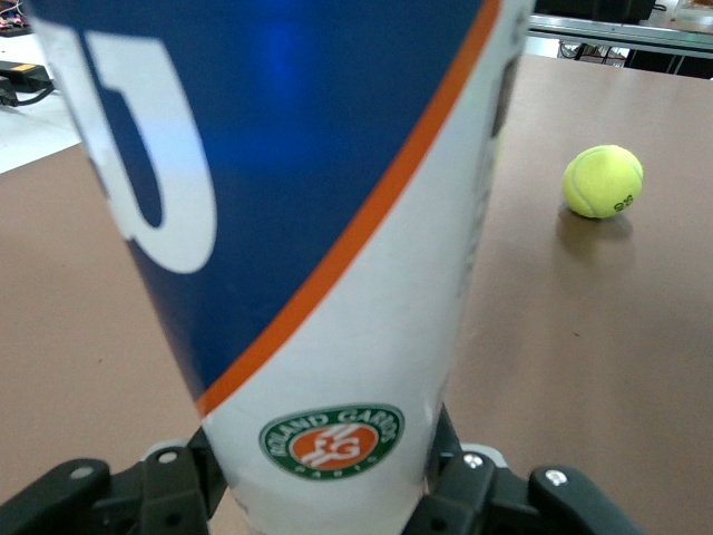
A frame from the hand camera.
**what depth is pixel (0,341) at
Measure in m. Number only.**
0.280

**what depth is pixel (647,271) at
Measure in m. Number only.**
0.375

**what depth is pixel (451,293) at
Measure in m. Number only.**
0.074

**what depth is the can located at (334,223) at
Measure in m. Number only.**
0.056

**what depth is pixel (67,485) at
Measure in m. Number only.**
0.100

